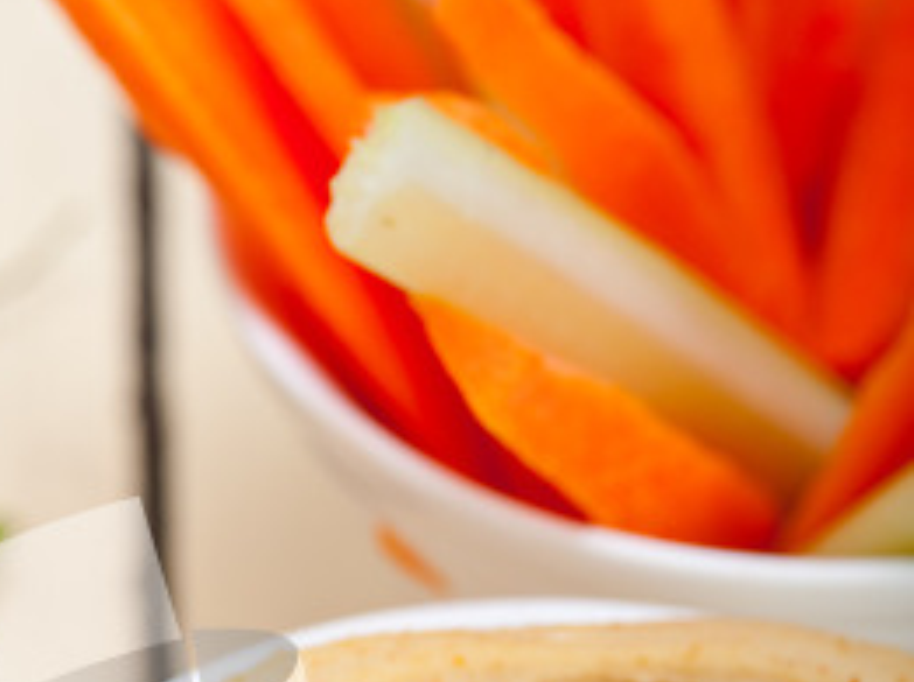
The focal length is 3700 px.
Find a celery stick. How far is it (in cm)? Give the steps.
Position in the image: (576, 288)
Endpoints: (351, 152), (831, 442)
Size in the image = √((831 − 351)² + (442 − 152)²) = 561 px
Actual size ≈ 5.5 cm
Distance from the camera = focal length × actual size / size in the image = 3700 × 5.5 / 561 = 36.3 cm
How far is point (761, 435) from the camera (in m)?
0.382
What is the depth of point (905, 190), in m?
0.387
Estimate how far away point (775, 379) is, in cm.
38.2
